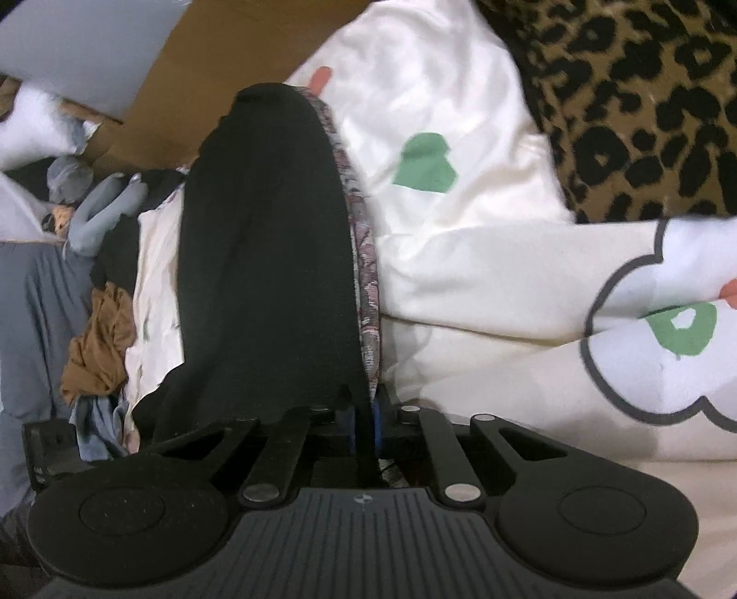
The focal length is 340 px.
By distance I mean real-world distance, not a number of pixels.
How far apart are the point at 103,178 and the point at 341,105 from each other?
94.4 cm

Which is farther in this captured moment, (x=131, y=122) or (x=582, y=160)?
(x=131, y=122)

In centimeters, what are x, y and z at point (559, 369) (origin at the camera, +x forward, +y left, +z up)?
(11.4, -7.4, -2.1)

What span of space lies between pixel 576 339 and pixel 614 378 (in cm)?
2.6

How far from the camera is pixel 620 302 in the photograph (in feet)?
0.339

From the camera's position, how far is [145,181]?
74.0 centimetres

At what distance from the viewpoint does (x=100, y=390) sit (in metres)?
0.546

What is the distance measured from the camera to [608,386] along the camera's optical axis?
0.323ft

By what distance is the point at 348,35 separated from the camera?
12.13 inches

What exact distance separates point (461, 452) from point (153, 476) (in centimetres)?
6.6

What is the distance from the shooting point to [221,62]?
0.442 m

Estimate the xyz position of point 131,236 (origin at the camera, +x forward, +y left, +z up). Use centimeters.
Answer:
(64.3, 53.7, 17.5)

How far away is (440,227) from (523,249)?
0.175 ft

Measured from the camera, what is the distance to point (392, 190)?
21.3 cm

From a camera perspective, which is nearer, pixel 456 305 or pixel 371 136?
pixel 456 305

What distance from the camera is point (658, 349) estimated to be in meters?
0.088

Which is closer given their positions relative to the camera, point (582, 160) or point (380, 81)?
point (582, 160)

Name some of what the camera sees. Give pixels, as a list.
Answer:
- black garment (267, 257)
- leopard-print cloth (635, 101)
